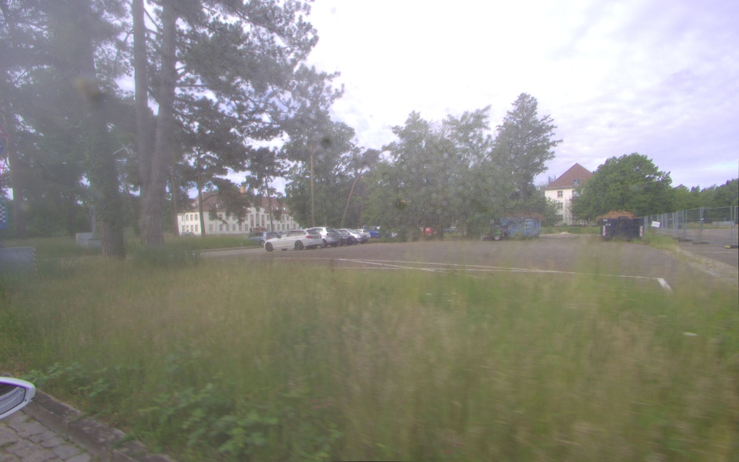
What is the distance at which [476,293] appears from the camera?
5335 mm

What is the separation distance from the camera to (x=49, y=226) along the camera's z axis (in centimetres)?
3750

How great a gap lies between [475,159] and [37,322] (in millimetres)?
29332

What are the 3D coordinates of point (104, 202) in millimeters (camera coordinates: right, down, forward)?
(-9447, -1227, 13430)

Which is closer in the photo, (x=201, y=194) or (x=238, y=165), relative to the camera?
(x=238, y=165)

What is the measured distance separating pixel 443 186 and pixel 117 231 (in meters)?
25.8

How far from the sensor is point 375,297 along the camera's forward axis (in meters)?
5.64

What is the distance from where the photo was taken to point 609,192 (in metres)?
66.9

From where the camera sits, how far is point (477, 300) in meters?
4.82

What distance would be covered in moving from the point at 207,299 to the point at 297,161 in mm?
15049

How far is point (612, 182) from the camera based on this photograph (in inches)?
2682

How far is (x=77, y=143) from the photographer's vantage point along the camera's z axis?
40.1 metres

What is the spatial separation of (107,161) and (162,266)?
17.4ft

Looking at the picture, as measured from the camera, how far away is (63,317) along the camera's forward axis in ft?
17.7

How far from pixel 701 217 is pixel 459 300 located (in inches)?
981

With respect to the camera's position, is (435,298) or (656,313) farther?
(435,298)

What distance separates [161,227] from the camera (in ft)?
45.9

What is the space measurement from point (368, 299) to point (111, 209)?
486 inches

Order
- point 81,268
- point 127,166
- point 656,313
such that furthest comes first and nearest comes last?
point 127,166
point 81,268
point 656,313

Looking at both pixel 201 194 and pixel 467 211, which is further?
pixel 201 194

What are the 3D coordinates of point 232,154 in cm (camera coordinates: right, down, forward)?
(-639, -375, 1757)

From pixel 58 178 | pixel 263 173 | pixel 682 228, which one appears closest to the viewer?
pixel 263 173

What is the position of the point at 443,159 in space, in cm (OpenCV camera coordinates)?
(610, -631, 3155)
